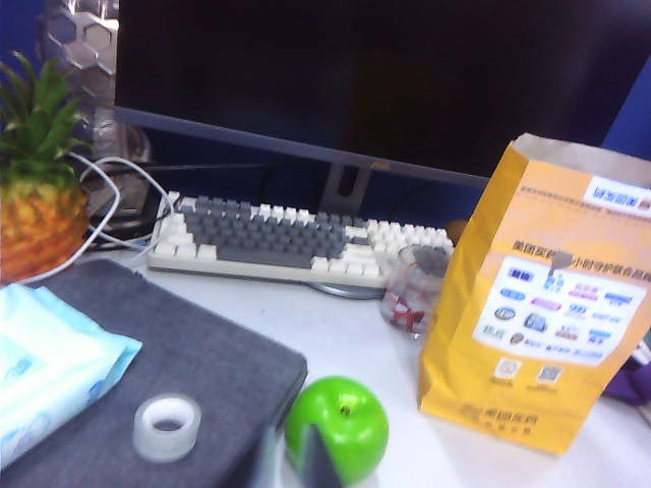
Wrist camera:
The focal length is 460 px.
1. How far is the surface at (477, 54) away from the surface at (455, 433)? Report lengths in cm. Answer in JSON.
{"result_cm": 41.5}
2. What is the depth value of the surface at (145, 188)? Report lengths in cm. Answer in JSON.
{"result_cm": 58.4}
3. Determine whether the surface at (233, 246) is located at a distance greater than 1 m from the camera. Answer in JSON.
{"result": false}
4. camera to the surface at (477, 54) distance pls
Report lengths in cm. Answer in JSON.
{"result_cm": 53.4}
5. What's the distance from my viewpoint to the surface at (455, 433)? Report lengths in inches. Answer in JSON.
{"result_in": 17.9}
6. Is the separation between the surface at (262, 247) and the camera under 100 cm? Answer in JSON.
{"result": true}
